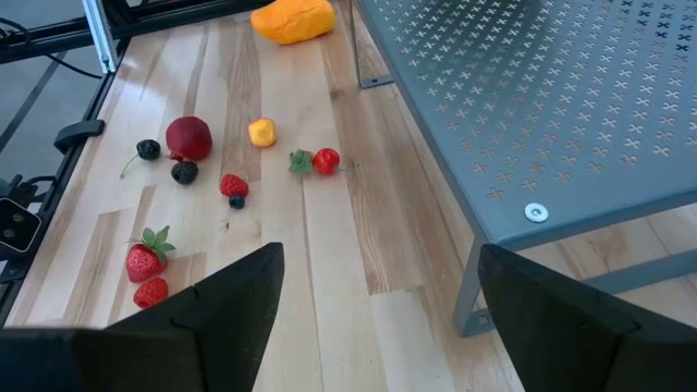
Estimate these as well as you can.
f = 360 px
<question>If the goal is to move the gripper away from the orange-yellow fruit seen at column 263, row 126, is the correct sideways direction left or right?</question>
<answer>right</answer>
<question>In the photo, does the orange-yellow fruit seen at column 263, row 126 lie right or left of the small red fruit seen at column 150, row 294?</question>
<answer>right</answer>
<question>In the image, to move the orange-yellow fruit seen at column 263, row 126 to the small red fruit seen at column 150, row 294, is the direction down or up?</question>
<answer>down</answer>
